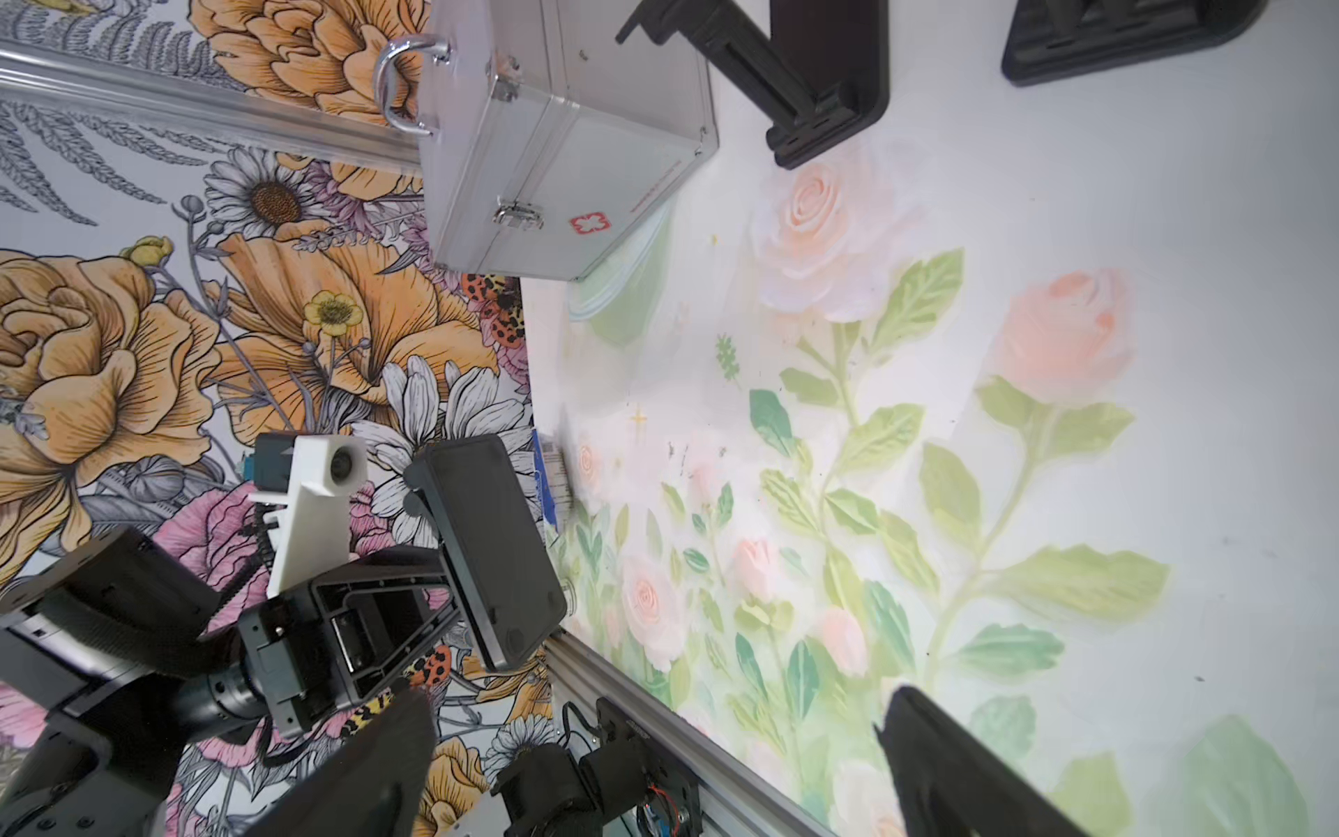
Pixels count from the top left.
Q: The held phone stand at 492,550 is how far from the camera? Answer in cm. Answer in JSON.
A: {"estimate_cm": 24.1}
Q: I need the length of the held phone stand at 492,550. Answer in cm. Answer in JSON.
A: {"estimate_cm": 11.0}
